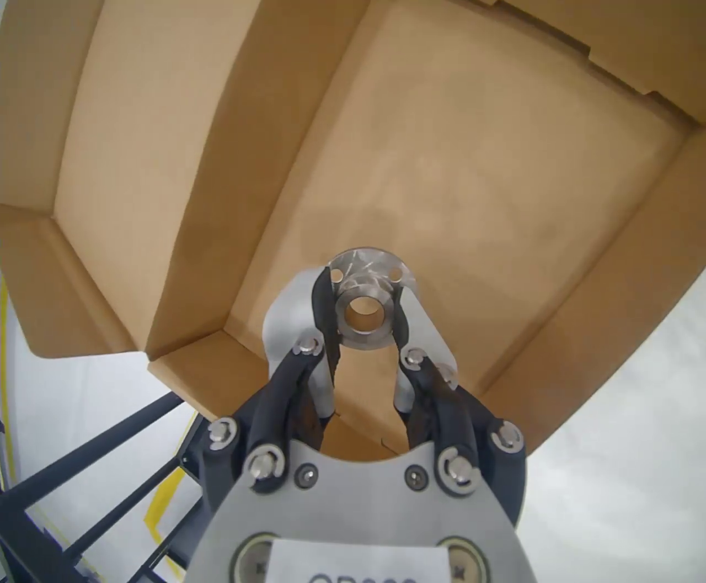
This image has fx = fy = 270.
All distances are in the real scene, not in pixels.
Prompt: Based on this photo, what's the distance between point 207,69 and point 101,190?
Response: Approx. 11.7 cm

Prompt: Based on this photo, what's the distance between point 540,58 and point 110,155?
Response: Approx. 27.1 cm

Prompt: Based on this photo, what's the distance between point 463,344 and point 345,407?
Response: Approx. 10.4 cm

